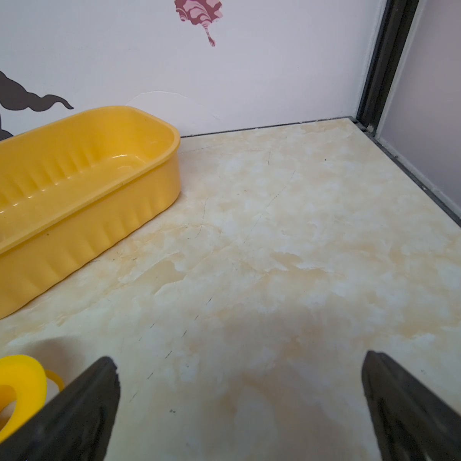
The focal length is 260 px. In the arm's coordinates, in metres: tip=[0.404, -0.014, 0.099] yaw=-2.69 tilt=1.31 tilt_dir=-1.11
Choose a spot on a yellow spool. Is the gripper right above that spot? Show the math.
Yellow spool: at (13, 380)
Spot straight below the gripper: (252, 434)
Offset right in the picture ≈ -0.142 m
Offset up in the picture ≈ 0.020 m
Picture right, in the arm's axes = (cos(yaw), sin(yaw)) = (cos(-2.69), sin(-2.69)) = (-0.900, -0.436)
Picture up, in the arm's axes = (-sin(yaw), cos(yaw)) = (0.436, -0.900)
Move = offset right × picture right + offset up × picture up = -0.142 × (-0.900, -0.436) + 0.020 × (0.436, -0.900) = (0.137, 0.044) m
New position = tip + move = (0.404, -0.014) + (0.137, 0.044) = (0.541, 0.030) m
Length of the move = √(0.137² + 0.044²) = 0.144 m
Lined up (within 0.02 m)? 0.144 ≥ 0.02, so no
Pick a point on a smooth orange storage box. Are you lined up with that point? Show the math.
Smooth orange storage box: at (3, 218)
Spot straight below the gripper: (252, 434)
Offset right in the picture ≈ -0.269 m
Offset up in the picture ≈ 0.177 m
Picture right, in the arm's axes = (cos(yaw), sin(yaw)) = (cos(-2.69), sin(-2.69)) = (-0.900, -0.436)
Picture up, in the arm's axes = (-sin(yaw), cos(yaw)) = (0.436, -0.900)
Move = offset right × picture right + offset up × picture up = -0.269 × (-0.900, -0.436) + 0.177 × (0.436, -0.900) = (0.319, -0.042) m
New position = tip + move = (0.404, -0.014) + (0.319, -0.042) = (0.723, -0.056) m
Length of the move = √(0.319² + (-0.042)²) = 0.322 m
Lined up (within 0.02 m)? 0.322 ≥ 0.02, so no
